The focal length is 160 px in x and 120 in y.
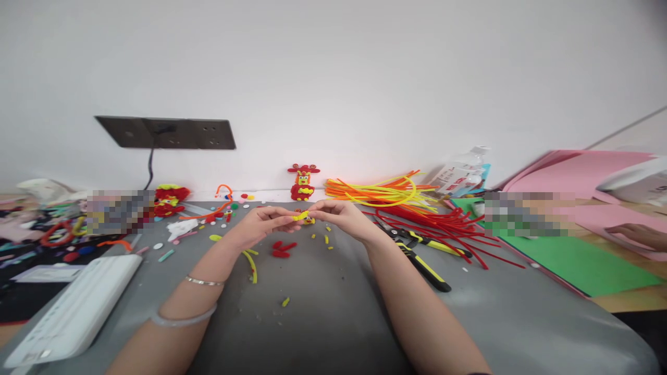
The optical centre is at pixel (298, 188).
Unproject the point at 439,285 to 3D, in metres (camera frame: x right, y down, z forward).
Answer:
(0.235, 0.215, 0.271)

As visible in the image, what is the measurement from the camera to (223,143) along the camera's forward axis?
376mm

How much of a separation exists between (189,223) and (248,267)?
182 millimetres

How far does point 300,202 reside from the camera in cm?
45.4

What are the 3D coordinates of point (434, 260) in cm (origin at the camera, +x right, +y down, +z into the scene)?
(26.5, 18.6, 31.7)

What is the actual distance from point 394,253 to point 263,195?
364 mm

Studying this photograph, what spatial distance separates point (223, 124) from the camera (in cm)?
34.1

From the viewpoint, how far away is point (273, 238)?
1.141 feet

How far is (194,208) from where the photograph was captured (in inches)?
17.19

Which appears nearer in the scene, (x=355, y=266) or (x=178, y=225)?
(x=355, y=266)

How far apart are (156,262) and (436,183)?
2.350ft

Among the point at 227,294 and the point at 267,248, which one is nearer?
the point at 227,294

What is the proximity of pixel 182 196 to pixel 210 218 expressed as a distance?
13.6 cm

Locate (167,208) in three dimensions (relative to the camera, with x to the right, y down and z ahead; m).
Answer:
(-0.317, 0.064, 0.394)

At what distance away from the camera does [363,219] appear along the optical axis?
263 mm

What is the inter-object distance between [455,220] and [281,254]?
0.447 meters

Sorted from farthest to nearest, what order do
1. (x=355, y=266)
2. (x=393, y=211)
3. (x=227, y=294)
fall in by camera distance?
(x=393, y=211)
(x=355, y=266)
(x=227, y=294)

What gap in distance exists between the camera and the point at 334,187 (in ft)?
1.595

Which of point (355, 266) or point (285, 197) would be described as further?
point (285, 197)

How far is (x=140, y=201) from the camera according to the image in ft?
1.455

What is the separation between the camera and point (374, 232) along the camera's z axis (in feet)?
0.817

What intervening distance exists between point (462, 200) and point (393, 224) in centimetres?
28.8

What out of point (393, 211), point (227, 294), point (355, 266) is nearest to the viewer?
point (227, 294)
